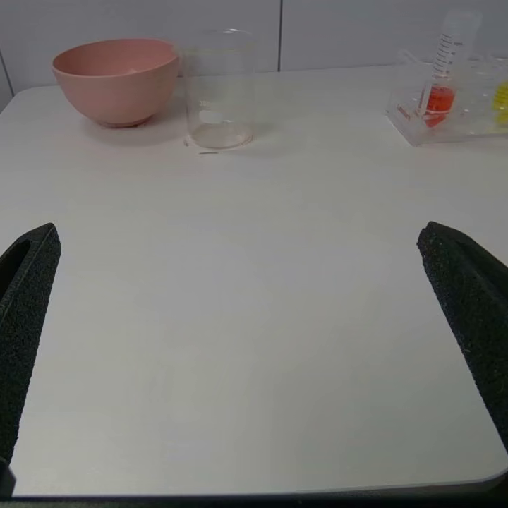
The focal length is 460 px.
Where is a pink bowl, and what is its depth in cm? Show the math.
Pixel: (128, 92)
Edge pixels: (60, 86), (175, 79)
Span in pixels = √((175 - 60)² + (86 - 79)²) = 115 px
True span ≈ 12.7 cm
Distance = focal length · true span / span in pixels = 460 · 12.7 / 115 = 50.8 cm
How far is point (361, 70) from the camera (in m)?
0.621
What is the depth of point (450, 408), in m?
0.252
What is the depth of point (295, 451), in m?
0.240
